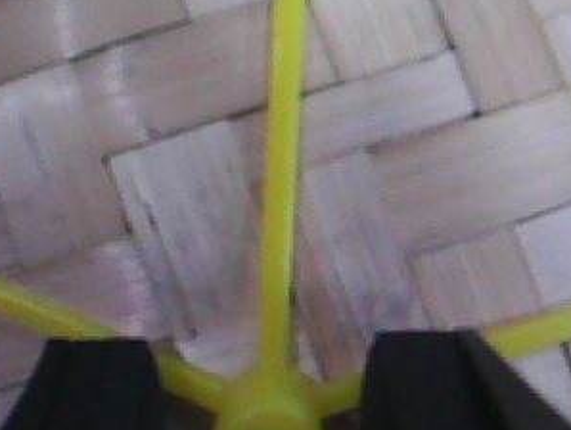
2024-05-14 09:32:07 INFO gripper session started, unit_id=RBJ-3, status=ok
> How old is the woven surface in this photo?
I can't tell how old the woven surface is from a photo.
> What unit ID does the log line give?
The log line gives the unit ID as RBJ-3.
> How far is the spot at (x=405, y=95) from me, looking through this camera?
5.1 in
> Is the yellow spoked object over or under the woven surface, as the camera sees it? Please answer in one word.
Over
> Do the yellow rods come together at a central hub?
Yes, the yellow rods meet at a rounded yellow hub.
